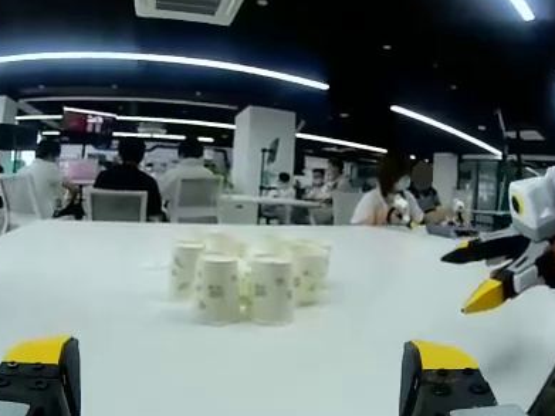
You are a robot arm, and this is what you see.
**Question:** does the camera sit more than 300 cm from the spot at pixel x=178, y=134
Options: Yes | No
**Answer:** Yes

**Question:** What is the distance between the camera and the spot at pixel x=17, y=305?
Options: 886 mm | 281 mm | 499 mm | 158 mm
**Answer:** 281 mm

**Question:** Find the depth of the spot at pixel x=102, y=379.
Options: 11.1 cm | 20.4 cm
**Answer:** 20.4 cm

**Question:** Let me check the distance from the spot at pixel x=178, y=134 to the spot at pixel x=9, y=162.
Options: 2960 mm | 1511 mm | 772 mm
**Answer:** 2960 mm

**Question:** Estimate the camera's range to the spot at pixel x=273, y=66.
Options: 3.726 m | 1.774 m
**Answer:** 3.726 m

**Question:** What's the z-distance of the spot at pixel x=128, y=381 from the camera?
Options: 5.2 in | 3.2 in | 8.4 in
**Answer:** 8.4 in

